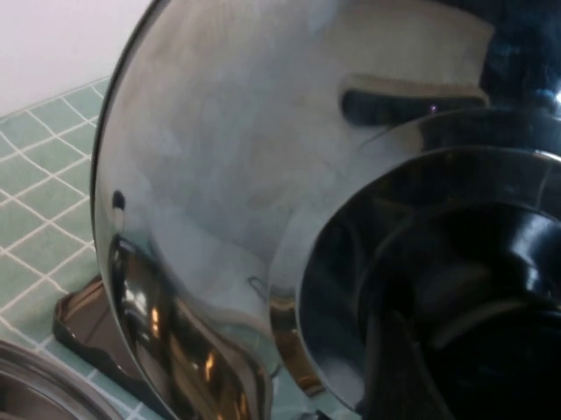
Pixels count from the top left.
Work out how far the rack at column 83, row 319 is from the camera's viewpoint.
A. 0.44 metres
B. 0.25 metres
Answer:
A
How far does the camera sit from the lid at column 229, row 157?
A. 0.06 metres
B. 0.14 metres
C. 0.09 metres
Answer:
B
How far into the scene is the point at column 80, row 120, counting from the camera?
A. 0.65 metres
B. 0.30 metres
C. 1.43 metres
D. 3.13 metres
Answer:
A
